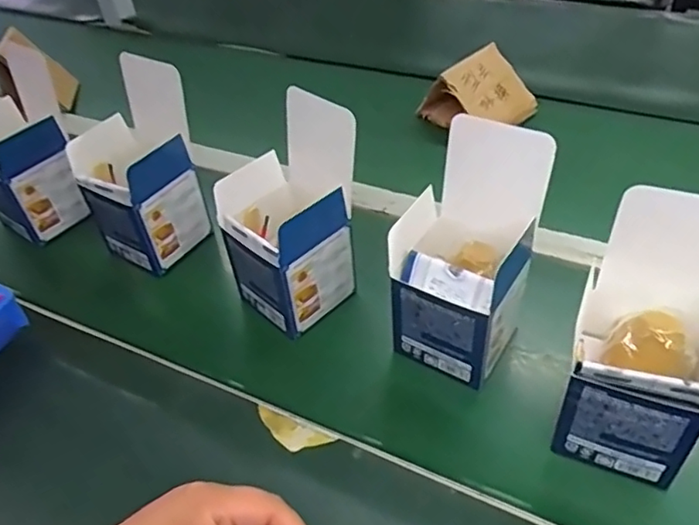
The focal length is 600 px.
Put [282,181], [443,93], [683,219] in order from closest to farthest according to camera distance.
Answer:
[683,219]
[282,181]
[443,93]

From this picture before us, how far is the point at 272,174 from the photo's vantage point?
54.8cm

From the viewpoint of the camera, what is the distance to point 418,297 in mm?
457

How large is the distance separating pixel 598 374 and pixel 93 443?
400 millimetres

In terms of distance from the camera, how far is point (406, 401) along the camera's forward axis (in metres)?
0.510

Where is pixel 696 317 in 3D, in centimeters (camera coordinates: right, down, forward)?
(23.2, 3.7, 40.5)

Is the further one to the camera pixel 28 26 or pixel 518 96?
pixel 28 26

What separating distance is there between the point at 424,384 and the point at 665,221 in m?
0.226

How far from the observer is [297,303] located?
51.3 cm

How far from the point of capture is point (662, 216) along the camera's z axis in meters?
0.373

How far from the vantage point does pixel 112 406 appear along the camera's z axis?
51.2 cm

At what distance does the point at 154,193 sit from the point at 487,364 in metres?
0.349

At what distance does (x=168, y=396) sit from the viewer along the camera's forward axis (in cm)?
50.8

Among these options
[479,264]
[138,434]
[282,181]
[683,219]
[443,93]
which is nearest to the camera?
[683,219]

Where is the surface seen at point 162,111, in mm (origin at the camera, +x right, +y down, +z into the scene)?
(-184, -148, 595)

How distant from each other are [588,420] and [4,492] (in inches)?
17.83

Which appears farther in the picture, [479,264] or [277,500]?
[479,264]

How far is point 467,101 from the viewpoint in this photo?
735 mm

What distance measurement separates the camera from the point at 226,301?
0.751 metres

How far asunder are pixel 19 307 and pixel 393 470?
35.3 cm

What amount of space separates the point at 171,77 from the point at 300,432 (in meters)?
0.329

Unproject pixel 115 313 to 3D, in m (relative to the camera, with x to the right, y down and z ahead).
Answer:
(-0.288, 0.063, 0.744)

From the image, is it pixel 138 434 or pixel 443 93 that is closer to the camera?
pixel 138 434
